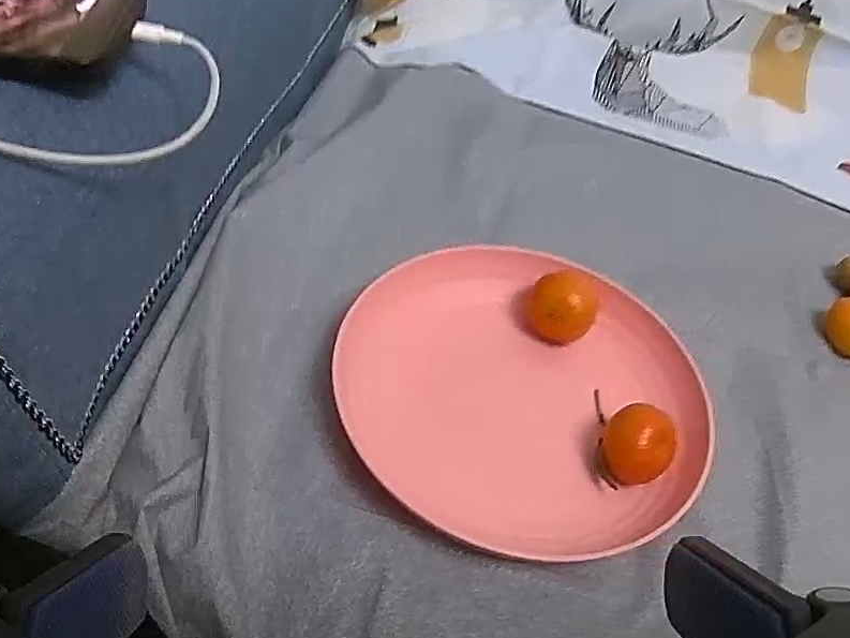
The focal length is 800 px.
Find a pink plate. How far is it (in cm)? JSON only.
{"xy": [433, 385], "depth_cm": 40.3}
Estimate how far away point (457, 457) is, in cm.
37.9
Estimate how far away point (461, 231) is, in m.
0.49
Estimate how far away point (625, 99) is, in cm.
63.1
